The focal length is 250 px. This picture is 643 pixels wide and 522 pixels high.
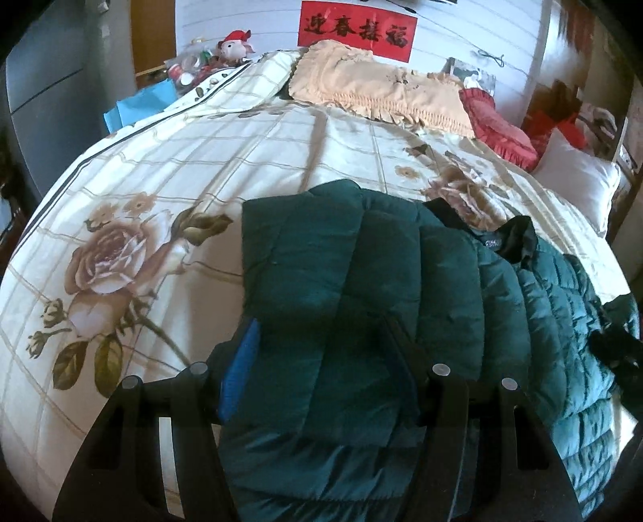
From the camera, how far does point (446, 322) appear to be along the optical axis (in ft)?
0.442

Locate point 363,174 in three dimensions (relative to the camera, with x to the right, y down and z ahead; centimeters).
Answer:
(6.4, -12.7, 33.4)

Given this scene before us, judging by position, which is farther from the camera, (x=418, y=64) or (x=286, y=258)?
(x=418, y=64)

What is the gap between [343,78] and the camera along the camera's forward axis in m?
0.654

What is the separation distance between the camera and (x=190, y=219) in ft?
0.812

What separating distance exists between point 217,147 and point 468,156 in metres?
0.529

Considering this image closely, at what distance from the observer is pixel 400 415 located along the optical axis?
107mm

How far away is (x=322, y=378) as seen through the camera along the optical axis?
119 mm

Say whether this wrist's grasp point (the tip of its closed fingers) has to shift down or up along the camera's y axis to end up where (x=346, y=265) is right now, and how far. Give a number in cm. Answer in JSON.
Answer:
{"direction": "up", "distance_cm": 3.3}

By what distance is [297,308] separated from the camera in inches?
5.43

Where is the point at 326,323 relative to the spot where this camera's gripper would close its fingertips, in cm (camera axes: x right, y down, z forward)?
(0.5, -0.2, 0.4)

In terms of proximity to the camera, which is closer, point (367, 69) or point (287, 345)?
point (287, 345)

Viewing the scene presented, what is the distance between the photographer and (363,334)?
0.131m

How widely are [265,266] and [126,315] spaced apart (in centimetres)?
14.9

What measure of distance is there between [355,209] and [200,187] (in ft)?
0.721

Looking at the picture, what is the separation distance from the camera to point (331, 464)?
0.328 feet

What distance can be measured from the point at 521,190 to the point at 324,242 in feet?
1.617

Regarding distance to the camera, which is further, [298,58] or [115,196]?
[298,58]

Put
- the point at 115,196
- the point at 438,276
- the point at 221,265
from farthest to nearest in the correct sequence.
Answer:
the point at 115,196
the point at 221,265
the point at 438,276

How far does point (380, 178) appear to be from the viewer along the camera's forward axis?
33.1 cm

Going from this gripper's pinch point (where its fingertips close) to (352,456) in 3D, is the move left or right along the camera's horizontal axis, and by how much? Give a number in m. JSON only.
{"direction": "right", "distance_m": 0.019}

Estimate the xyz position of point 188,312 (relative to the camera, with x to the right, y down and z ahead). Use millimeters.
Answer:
(-107, 41, 182)

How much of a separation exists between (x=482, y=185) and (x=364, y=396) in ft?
1.427

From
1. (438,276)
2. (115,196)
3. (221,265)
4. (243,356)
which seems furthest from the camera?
(115,196)

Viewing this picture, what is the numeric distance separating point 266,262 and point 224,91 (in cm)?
75.3

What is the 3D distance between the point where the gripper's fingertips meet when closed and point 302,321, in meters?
0.010

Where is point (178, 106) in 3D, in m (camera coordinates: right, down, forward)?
(-0.416, -0.467, 0.541)
